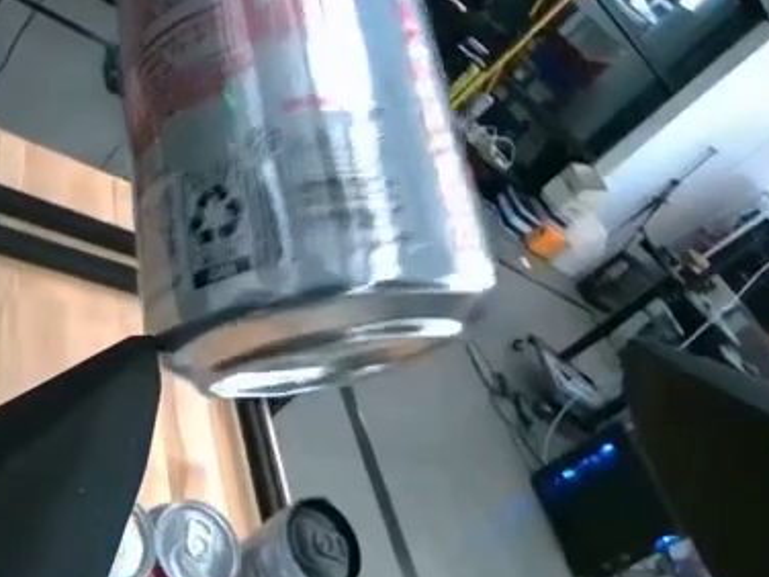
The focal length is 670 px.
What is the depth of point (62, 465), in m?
0.07
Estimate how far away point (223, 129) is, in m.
0.11
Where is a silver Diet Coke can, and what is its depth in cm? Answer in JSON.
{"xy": [320, 271], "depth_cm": 10.6}
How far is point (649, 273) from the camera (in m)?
4.63
